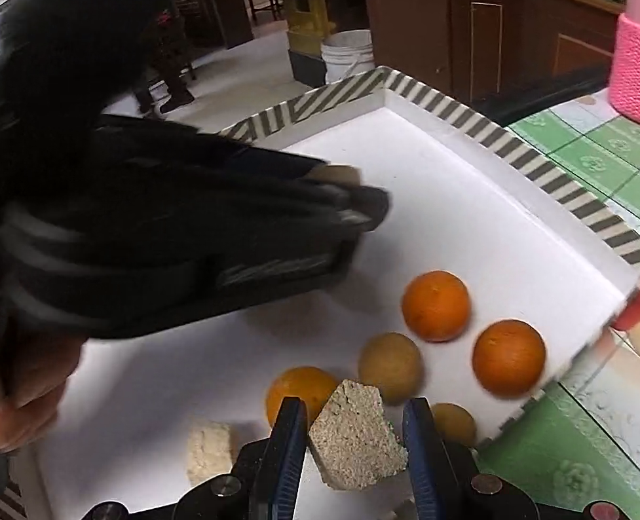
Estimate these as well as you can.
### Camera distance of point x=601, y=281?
17.6 cm

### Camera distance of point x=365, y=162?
25.7 cm

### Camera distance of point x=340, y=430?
10.5 cm

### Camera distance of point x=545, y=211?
20.0 cm

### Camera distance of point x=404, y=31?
131.1 cm

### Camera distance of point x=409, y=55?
136.9 cm

